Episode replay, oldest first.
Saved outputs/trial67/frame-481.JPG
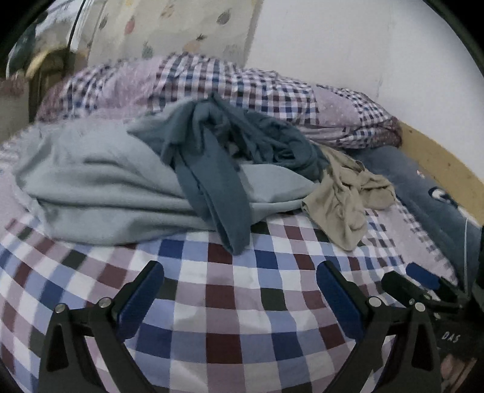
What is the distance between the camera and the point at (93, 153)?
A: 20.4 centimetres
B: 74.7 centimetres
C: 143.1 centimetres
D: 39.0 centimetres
A

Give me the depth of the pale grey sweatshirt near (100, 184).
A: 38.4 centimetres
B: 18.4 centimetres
B

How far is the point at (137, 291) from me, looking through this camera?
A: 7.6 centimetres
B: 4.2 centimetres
A

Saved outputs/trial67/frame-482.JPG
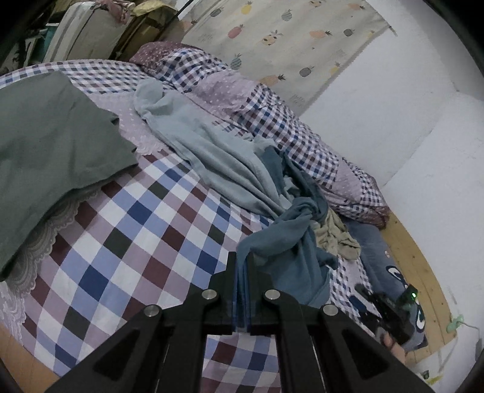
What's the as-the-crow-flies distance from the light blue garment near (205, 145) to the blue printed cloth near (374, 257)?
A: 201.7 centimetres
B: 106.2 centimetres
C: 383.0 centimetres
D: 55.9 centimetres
B

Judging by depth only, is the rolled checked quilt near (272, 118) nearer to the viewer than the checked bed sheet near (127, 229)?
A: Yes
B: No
B

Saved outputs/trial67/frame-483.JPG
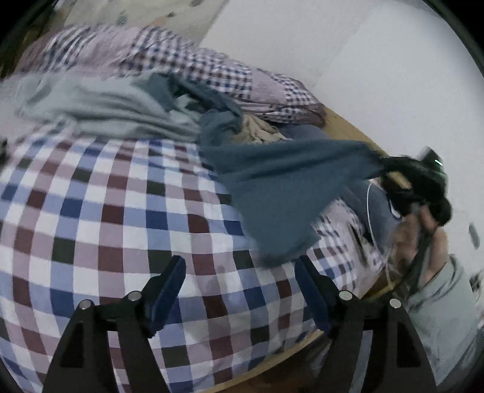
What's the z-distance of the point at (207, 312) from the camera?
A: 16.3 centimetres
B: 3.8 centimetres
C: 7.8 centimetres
A

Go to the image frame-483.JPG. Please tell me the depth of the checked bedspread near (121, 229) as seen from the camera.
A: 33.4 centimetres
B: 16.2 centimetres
B

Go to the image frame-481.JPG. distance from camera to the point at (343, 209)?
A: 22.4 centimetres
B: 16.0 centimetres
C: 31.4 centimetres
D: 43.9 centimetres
C

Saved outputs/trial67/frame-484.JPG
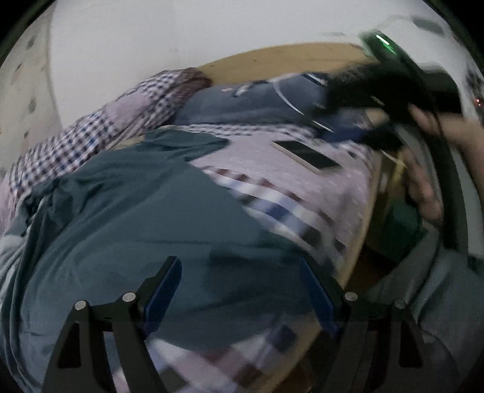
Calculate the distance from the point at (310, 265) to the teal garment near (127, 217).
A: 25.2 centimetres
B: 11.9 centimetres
A

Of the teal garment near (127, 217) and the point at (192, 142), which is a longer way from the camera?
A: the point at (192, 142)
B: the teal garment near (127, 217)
A

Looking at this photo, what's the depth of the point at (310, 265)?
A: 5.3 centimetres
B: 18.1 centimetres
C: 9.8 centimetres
C

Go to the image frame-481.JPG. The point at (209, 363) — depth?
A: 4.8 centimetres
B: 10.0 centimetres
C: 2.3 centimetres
B

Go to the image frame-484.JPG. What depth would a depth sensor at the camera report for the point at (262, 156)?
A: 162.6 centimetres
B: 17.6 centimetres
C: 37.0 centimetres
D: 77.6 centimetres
C

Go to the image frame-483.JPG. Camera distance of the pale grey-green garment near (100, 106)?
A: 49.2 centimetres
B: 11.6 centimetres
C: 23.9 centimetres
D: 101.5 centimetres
C

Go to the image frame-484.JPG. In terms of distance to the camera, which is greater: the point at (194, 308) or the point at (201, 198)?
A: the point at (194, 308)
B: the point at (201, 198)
B

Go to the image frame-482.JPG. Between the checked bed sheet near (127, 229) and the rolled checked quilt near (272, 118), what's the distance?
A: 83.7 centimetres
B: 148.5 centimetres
A

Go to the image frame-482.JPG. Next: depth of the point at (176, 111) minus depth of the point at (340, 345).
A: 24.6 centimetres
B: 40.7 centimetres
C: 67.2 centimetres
B

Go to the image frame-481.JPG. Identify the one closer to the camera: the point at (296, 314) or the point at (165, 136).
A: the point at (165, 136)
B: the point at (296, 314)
B

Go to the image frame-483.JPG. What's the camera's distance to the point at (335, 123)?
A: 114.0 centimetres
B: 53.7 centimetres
A

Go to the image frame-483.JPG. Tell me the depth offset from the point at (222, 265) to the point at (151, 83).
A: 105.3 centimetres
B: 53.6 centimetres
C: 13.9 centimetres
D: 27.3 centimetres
C

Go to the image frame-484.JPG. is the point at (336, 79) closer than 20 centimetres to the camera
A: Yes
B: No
A

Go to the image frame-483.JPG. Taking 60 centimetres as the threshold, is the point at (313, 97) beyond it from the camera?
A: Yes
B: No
A

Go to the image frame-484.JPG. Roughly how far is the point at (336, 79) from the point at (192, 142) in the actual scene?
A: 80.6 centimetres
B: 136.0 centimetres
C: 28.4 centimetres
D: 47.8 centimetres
D

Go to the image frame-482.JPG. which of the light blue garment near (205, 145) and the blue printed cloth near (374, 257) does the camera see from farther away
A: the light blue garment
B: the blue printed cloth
B

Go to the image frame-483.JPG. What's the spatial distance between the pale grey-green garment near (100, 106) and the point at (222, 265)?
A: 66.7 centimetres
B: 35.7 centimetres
B

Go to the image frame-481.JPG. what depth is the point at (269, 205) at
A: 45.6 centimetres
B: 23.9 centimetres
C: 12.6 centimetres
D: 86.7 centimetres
B

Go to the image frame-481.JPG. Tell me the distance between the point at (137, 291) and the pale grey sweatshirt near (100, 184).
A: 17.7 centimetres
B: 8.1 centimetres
A

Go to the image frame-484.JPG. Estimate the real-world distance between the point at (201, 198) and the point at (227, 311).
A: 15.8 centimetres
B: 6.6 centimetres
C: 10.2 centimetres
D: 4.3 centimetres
A

